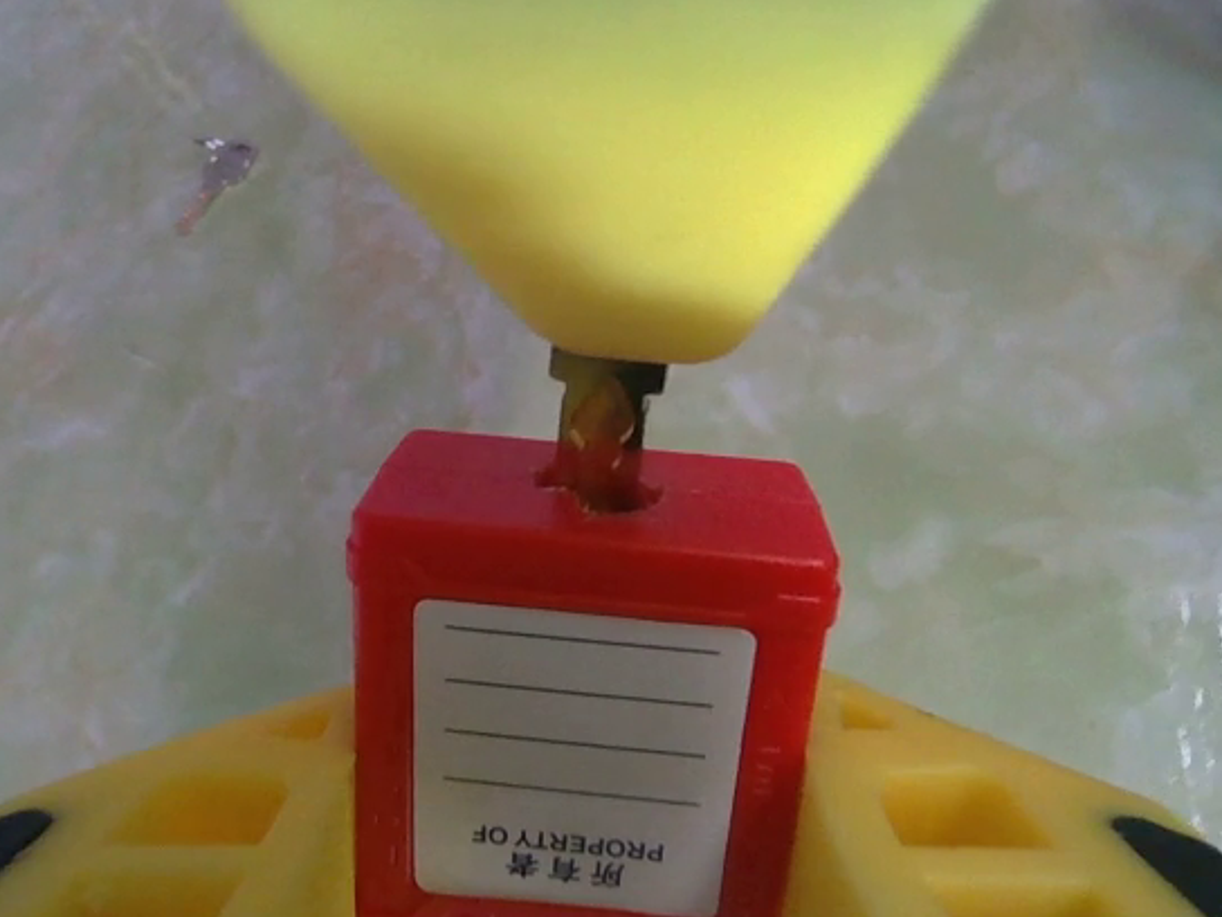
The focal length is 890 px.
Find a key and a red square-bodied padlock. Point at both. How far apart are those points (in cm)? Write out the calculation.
Key: pixel (230, 156), depth ≈ 40.4 cm
Red square-bodied padlock: pixel (589, 684), depth ≈ 7.0 cm
Offset across the image ≈ 20.3 cm
Depth offset = 40.4 - 7.0 = 33.4 cm
Distance = √(offset across the image² + depth offset²) = √(20.3² + 33.4²) = 39.1 cm
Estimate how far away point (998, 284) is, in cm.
26.8
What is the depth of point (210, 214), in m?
0.39
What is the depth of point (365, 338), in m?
0.33
